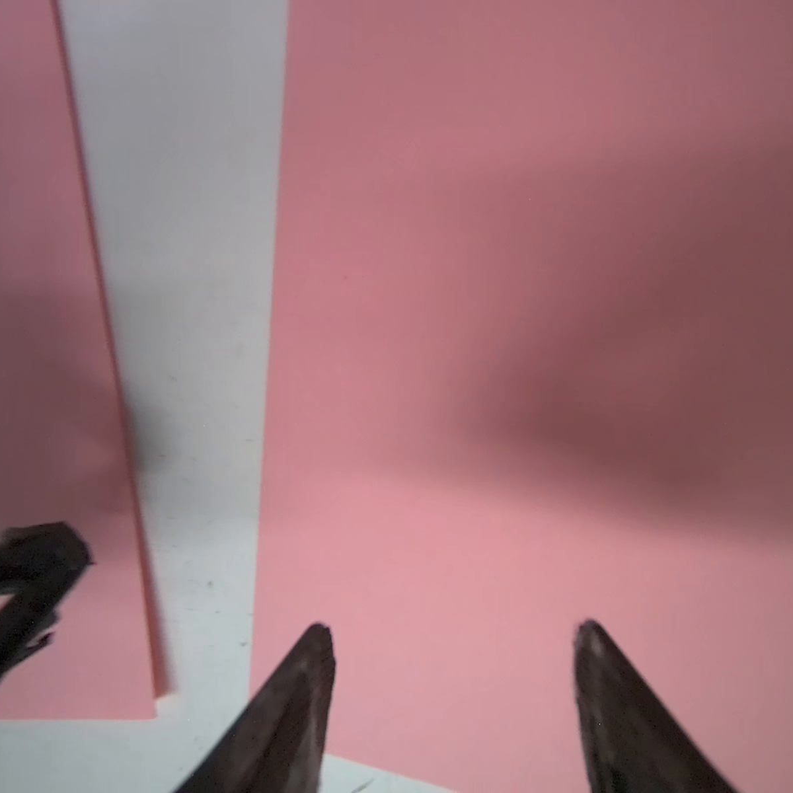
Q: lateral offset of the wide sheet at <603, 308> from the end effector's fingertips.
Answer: Right: 4.8 centimeters
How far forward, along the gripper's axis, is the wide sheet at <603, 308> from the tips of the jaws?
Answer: About 7.7 centimeters
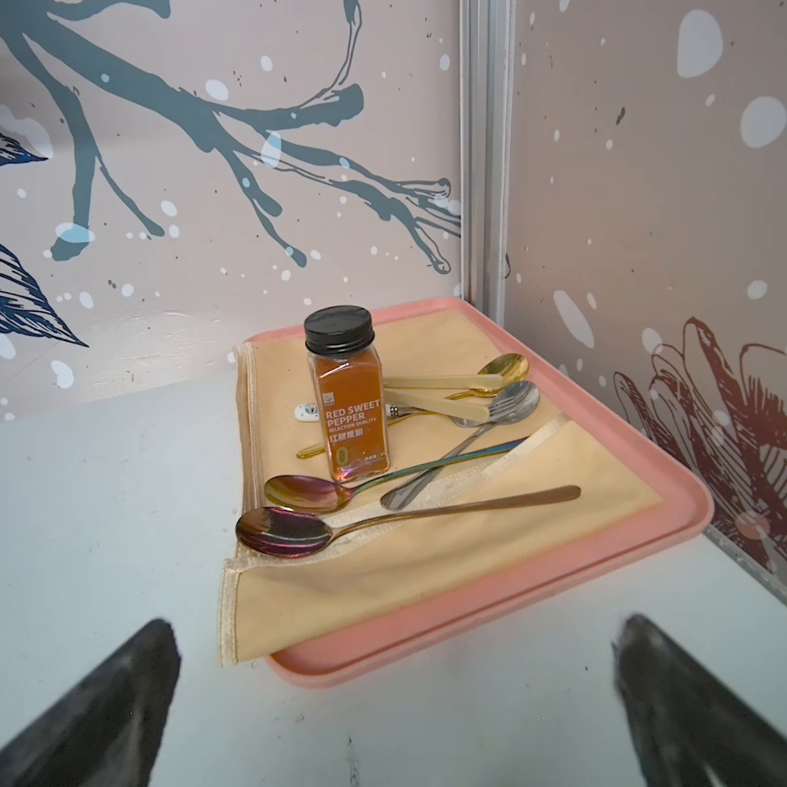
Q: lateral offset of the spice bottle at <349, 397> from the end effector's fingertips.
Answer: Left: 2.9 centimeters
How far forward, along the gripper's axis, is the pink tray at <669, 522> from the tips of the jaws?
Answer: About 13.5 centimeters
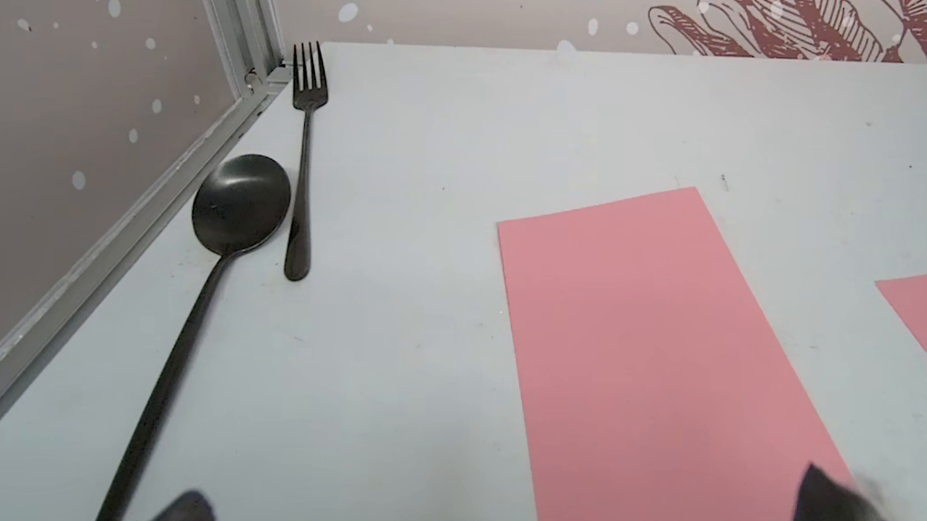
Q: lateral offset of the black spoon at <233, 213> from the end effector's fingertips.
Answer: Left: 13.9 centimeters
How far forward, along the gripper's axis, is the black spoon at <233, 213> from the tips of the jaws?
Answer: About 20.2 centimeters
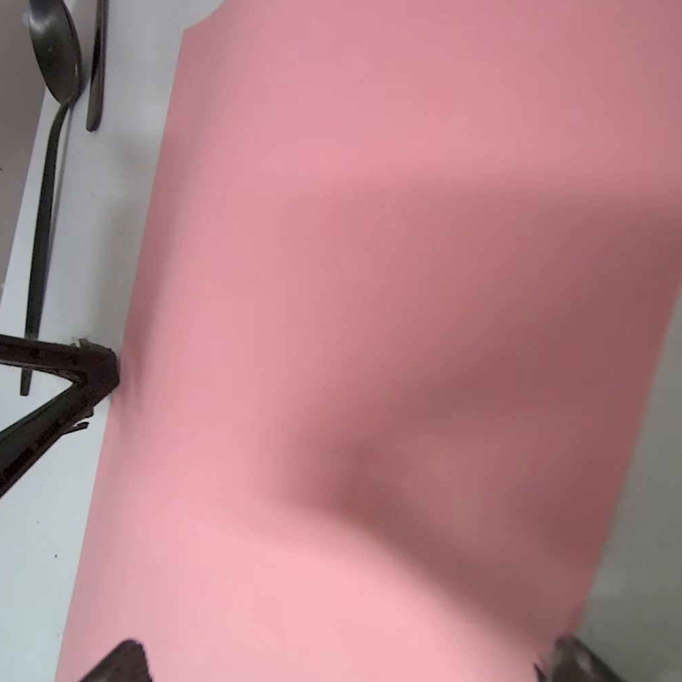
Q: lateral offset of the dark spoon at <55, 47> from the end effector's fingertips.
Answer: Left: 15.4 centimeters
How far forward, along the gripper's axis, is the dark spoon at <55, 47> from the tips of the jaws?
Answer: About 22.9 centimeters
